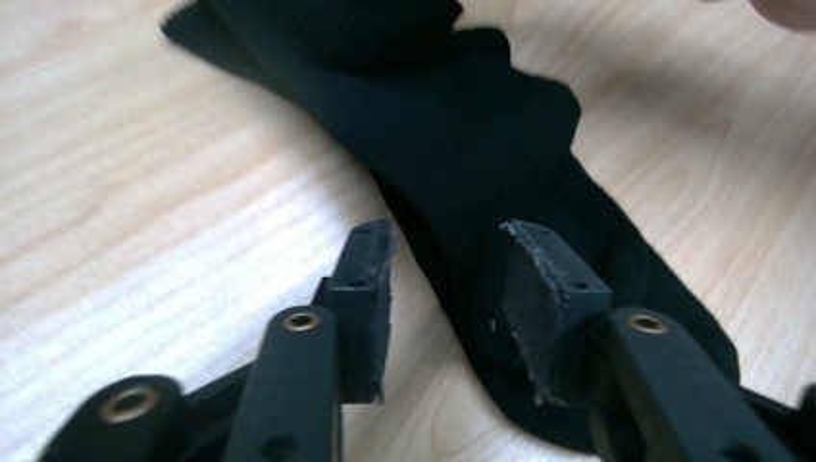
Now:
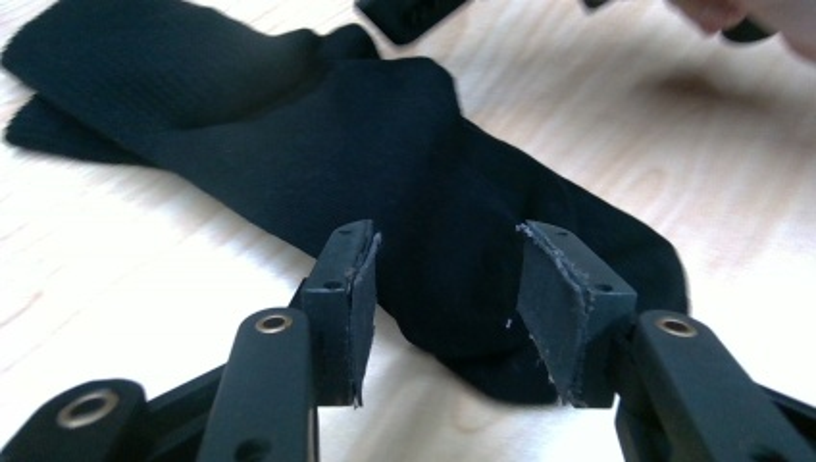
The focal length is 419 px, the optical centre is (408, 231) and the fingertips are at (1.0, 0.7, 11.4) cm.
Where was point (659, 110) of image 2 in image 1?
[690, 115]
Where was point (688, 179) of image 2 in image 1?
[707, 182]
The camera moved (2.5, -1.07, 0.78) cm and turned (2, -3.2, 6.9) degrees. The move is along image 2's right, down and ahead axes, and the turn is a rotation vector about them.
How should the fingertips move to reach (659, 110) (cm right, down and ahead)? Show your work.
Same point in image 1: (690, 115)
Lens distortion: small
Without the rotation = (690, 115) rotated by (-2, 3.2, -6.9) degrees = (706, 91)
Shift in x = 706 − 659 = 47 px
Pixels from centre = 706 − 408 = 298 px
Depth = (focal length × move right − pixels from centre × move ahead) / shift = (419 × 2.5 − 298 × 0.78) / 47 = (1047.5 − 232.44) / 47 = 815.06 / 47 = 17.3 cm
Right of the camera = (x − centre x) × depth / focal length = (659 − 408) × 17.3 / 419 = 10.4 cm
Down from the camera = (y − centre y) × depth / focal length = (110 − 231) × 17.3 / 419 = -5.0 cm
From the fingertips = (right, down, depth) − fingertips = (10.4, -5.0, 17.3) − (1.0, 0.7, 11.4) = (9.4, -5.7, 5.9) cm
Would the fingertips close on that exact spot? no
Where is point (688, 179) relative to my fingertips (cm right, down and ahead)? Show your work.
Same point in image 1: (707, 182)
Lens distortion: small
Without the rotation = (707, 182) rotated by (-2, 3.2, -6.9) degrees = (734, 157)
Shift in x = 734 − 688 = 46 px
Pixels from centre = 734 − 408 = 326 px
Depth = (focal length × move right − pixels from centre × move ahead) / shift = (419 × 2.5 − 326 × 0.78) / 46 = (1047.5 − 254.28) / 46 = 793.22 / 46 = 17.2 cm
Right of the camera = (x − centre x) × depth / focal length = (688 − 408) × 17.2 / 419 = 11.5 cm
Down from the camera = (y − centre y) × depth / focal length = (179 − 231) × 17.2 / 419 = -2.1 cm
From the fingertips = (right, down, depth) − fingertips = (11.5, -2.1, 17.2) − (1.0, 0.7, 11.4) = (10.5, -2.8, 5.8) cm
Would the fingertips close on that exact spot? no
